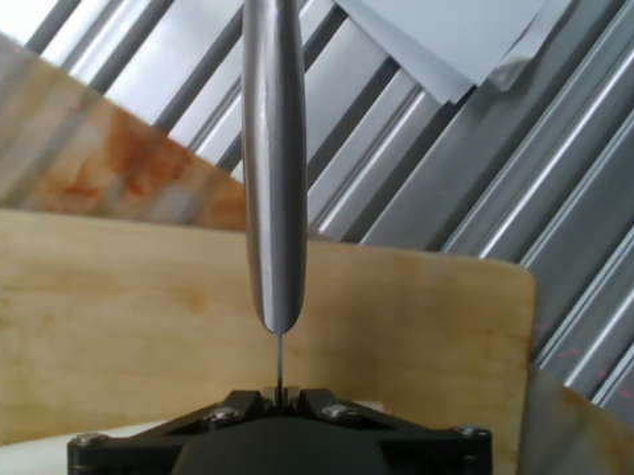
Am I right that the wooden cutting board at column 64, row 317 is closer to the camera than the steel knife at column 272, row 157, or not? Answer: No.
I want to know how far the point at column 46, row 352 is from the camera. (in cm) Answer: 29.8 centimetres.
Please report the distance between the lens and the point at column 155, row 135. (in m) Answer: 0.319 metres.
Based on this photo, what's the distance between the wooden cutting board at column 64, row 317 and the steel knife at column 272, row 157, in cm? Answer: 20.2 centimetres.
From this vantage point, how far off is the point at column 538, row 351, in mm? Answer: 334 millimetres.
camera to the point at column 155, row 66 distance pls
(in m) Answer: 0.320 metres.
